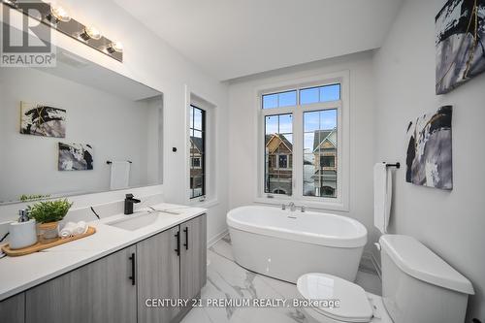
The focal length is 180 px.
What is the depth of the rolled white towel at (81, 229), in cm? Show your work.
Edge pixels: (81, 221), (81, 234)
Physical span ≈ 8.1 cm
Span in pixels = 234 − 221 = 13 px
Distance = focal length × physical span ÷ span in pixels = 180 × 8.1 ÷ 13 = 112.2 cm
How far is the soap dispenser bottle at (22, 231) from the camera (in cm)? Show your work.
Edge pixels: (22, 209), (22, 248)
Physical span ≈ 19.7 cm
Span in pixels = 248 − 209 = 39 px
Distance = focal length × physical span ÷ span in pixels = 180 × 19.7 ÷ 39 = 90.9 cm
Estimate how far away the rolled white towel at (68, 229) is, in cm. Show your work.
Edge pixels: (60, 230), (75, 230)
Physical span ≈ 8.7 cm
Span in pixels = 75 − 60 = 15 px
Distance = focal length × physical span ÷ span in pixels = 180 × 8.7 ÷ 15 = 104.4 cm
